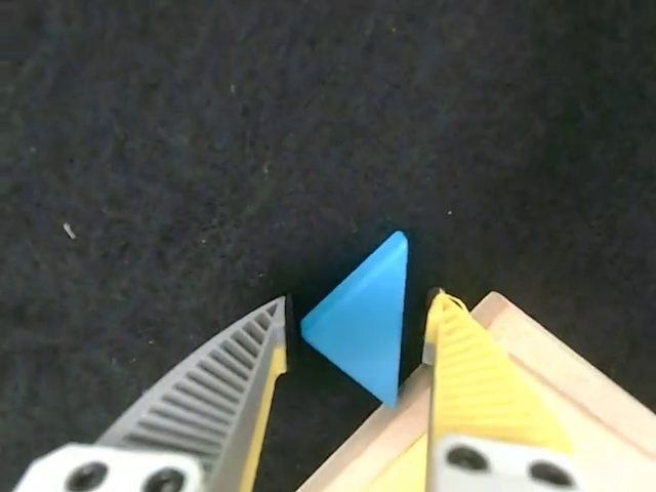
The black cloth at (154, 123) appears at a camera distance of 94 millimeters.
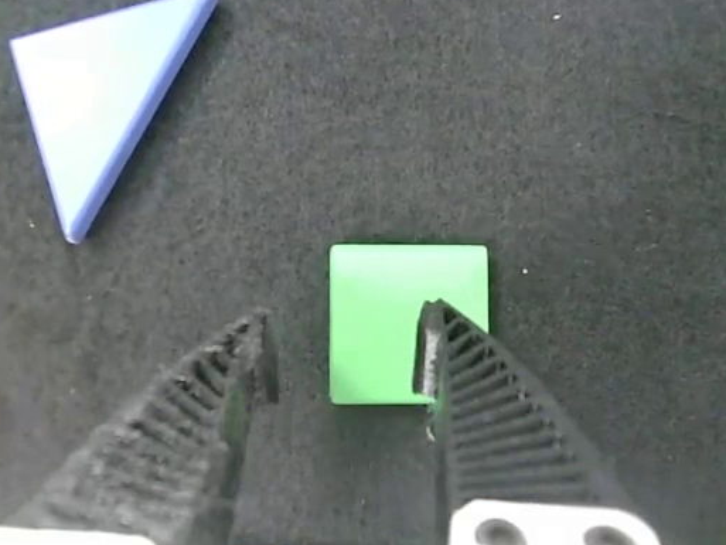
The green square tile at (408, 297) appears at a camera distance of 145 millimeters.
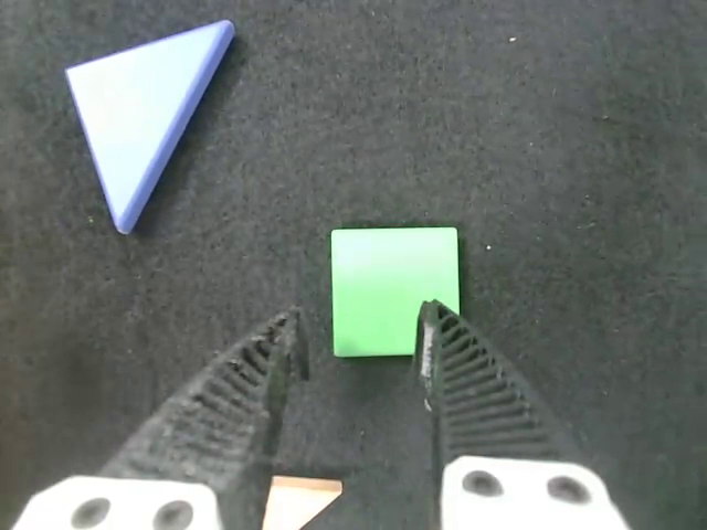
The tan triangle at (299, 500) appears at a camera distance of 140 millimeters.
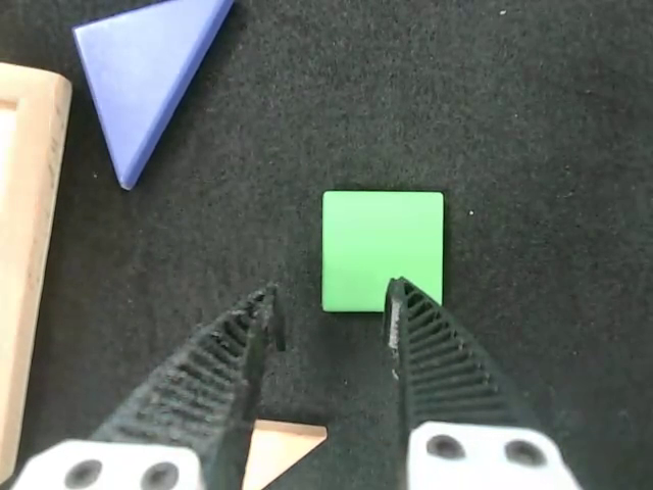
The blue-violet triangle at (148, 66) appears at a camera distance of 135 millimeters.
